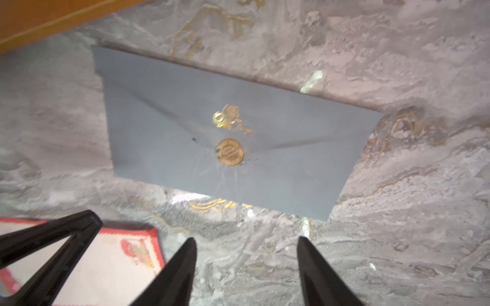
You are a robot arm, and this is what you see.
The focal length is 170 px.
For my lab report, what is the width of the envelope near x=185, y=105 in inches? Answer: 4.2
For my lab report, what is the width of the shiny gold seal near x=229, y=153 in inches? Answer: 1.0
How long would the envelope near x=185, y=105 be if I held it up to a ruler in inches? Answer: 8.7
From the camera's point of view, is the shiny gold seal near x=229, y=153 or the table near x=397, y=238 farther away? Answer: table
